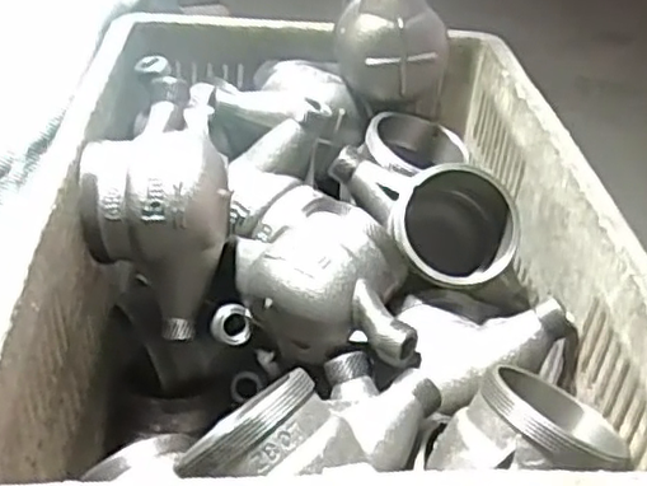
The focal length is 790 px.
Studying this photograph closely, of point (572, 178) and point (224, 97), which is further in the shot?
point (224, 97)

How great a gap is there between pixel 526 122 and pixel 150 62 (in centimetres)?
28.2

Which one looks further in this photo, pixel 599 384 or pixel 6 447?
pixel 599 384

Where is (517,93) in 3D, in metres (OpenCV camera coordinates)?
(0.145, -0.111, 0.590)

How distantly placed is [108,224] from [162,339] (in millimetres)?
88

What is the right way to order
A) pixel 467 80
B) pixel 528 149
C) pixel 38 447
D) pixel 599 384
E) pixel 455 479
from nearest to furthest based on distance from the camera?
pixel 455 479, pixel 38 447, pixel 599 384, pixel 528 149, pixel 467 80

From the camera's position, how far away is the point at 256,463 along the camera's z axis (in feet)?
1.156

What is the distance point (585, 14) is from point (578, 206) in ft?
8.146

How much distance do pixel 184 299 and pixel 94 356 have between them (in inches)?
2.87

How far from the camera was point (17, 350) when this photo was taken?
35.4 cm

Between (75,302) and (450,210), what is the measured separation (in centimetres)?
25.6

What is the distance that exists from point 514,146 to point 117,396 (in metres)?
0.339

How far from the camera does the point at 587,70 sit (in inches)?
108.66

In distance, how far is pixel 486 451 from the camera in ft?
1.240

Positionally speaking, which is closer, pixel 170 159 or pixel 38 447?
pixel 38 447

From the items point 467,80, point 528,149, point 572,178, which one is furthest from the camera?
point 467,80

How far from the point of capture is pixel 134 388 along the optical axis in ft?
1.885

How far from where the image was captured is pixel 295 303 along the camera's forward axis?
463 millimetres

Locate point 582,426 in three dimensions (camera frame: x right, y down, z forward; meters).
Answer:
(0.133, 0.094, 0.407)

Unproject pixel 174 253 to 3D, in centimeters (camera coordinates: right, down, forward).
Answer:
(-9.1, 0.7, 48.8)

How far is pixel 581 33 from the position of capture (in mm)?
2732

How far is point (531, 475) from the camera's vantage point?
11.95 inches

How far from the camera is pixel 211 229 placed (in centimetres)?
48.2
